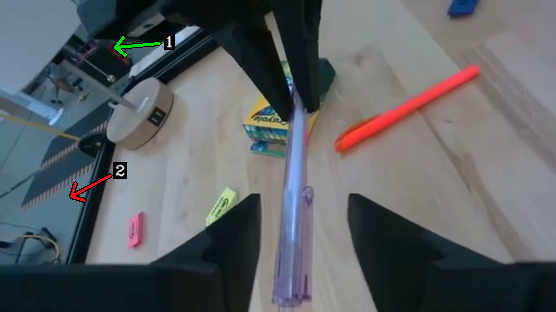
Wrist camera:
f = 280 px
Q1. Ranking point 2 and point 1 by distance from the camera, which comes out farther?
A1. point 1

